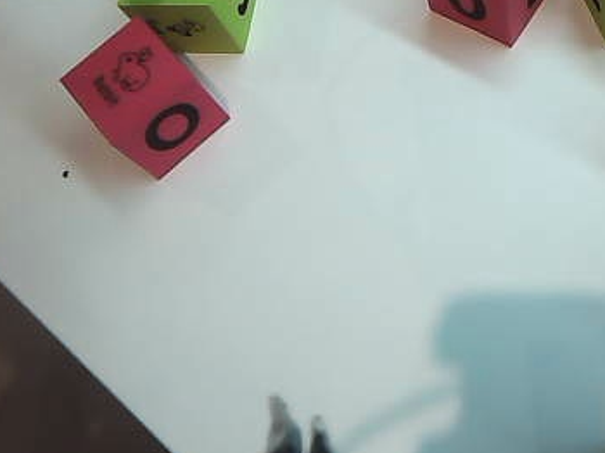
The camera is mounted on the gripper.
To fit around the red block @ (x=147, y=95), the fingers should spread 69 mm.
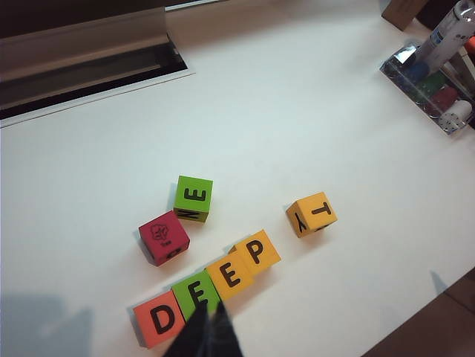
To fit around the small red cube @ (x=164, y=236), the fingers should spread 58 mm.
